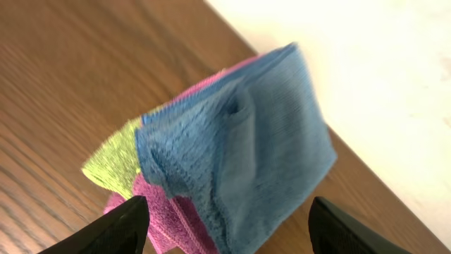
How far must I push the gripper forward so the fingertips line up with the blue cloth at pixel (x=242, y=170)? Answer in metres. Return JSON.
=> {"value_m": 0.064}
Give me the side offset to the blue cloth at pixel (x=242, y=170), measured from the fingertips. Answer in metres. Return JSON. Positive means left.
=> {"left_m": -0.011}
